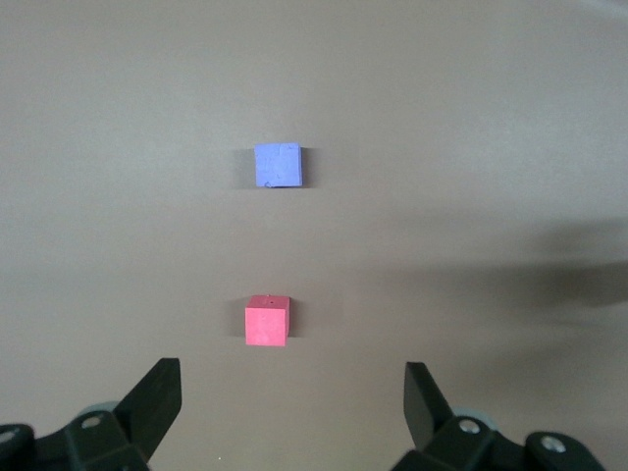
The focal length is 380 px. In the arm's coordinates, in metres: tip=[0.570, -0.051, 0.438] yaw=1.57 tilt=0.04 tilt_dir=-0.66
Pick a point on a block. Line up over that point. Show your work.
Block: pixel (267, 313)
Where the gripper would land: (316, 246)
Error right in the image ≈ -0.074 m
Error up in the image ≈ -0.091 m
Image right, in the arm's axes = (cos(yaw), sin(yaw)) = (cos(1.57), sin(1.57)) = (0.001, 1.000)
Image up, in the arm's axes = (-sin(yaw), cos(yaw)) = (-1.000, 0.001)
Move = error right * image right + error up * image up = -0.074 * (0.001, 1.000) + (-0.091) * (-1.000, 0.001) = (0.091, -0.074) m
Target = tip + move = (0.570, -0.051) + (0.091, -0.074) = (0.661, -0.125) m
Length of the move = sqrt(0.091^2 + (-0.074)^2) = 0.117 m
Lined up to begin with (within 0.02 m)? 0.117 >= 0.02, so no
